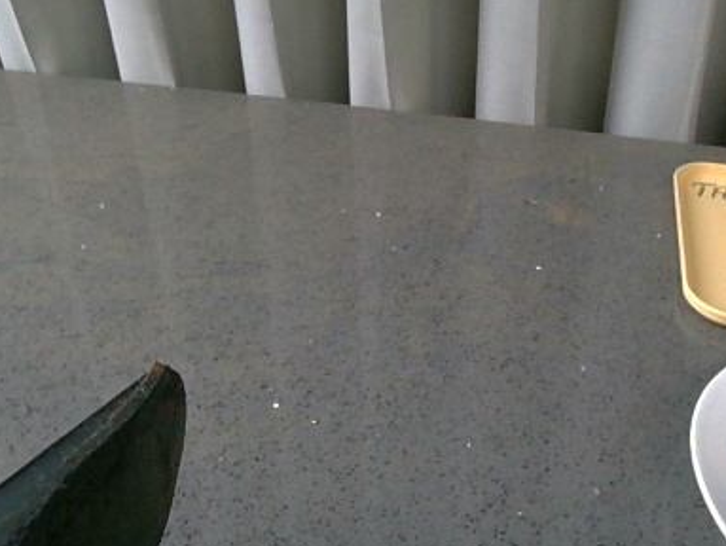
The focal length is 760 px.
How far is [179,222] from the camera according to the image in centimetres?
60.7

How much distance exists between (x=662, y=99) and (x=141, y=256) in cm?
47.5

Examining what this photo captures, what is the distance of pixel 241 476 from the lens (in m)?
0.393

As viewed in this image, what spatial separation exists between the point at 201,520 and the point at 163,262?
0.236 metres

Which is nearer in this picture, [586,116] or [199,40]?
[586,116]

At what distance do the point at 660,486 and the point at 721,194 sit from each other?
32.7 cm

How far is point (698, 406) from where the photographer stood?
381mm

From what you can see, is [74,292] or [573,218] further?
[573,218]

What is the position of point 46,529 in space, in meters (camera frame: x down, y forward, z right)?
(0.024, 0.073, -0.029)

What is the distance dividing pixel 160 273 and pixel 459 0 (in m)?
0.382

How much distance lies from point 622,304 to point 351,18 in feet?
1.273

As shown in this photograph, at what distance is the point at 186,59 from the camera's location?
83.1cm

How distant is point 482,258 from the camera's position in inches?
21.66

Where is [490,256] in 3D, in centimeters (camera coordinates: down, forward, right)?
(-1.2, 55.2, 9.4)

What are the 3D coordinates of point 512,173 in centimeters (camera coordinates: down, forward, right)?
(-8.9, 66.3, 13.3)

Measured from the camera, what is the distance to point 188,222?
0.607 meters

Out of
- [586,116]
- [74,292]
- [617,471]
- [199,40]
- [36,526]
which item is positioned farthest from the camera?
[199,40]

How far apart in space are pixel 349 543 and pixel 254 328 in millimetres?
174

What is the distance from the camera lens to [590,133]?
0.730 metres

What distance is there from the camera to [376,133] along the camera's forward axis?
742 millimetres

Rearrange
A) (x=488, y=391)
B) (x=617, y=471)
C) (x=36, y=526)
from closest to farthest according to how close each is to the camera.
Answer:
1. (x=36, y=526)
2. (x=617, y=471)
3. (x=488, y=391)

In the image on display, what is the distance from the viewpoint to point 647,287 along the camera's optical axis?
1.683ft
